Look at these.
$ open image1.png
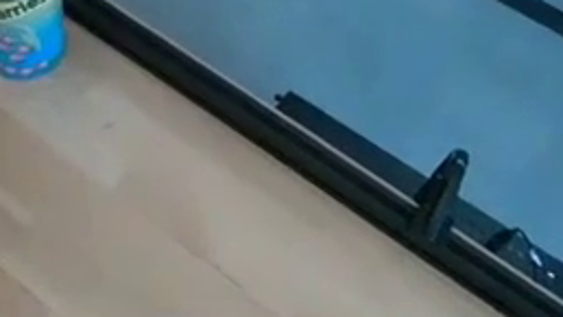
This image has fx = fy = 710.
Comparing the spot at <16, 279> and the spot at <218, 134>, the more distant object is the spot at <218, 134>.
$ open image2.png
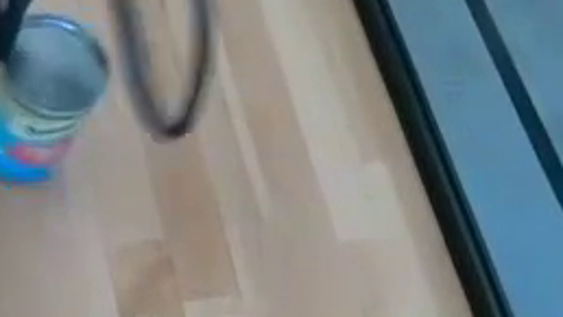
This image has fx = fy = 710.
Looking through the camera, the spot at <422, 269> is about 602 millimetres away.
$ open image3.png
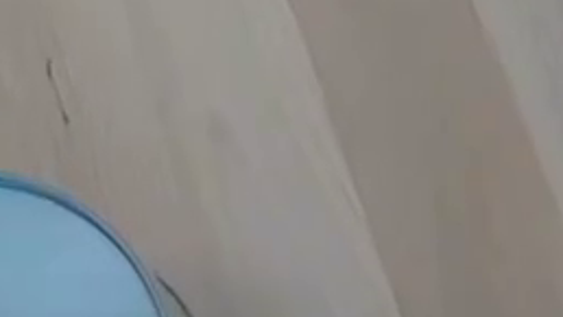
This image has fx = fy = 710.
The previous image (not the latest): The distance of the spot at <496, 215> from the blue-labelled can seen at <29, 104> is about 1613 millimetres.
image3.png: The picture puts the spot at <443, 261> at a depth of 203 millimetres.
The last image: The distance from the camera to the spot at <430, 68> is 216 millimetres.
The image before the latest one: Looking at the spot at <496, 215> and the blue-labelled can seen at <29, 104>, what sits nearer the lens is the blue-labelled can seen at <29, 104>.
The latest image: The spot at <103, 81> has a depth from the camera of 210 millimetres.
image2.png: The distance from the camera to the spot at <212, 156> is 561 millimetres.
